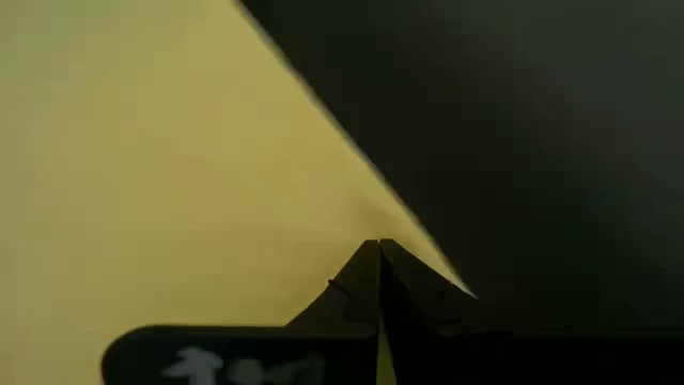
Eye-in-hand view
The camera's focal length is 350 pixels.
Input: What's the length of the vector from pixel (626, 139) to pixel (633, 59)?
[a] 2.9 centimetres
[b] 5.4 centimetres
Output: b
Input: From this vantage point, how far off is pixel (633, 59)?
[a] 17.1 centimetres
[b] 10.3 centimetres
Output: a
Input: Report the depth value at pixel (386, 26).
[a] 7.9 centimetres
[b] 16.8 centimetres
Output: b
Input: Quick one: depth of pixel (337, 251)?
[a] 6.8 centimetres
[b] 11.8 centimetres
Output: b
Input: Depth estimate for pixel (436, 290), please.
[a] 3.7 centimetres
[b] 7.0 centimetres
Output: b
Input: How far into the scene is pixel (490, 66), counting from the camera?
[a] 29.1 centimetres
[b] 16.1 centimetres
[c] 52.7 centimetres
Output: b
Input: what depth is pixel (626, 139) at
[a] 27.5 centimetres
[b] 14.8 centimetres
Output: b
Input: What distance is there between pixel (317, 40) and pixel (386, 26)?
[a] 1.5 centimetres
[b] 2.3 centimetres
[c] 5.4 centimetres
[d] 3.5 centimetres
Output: d
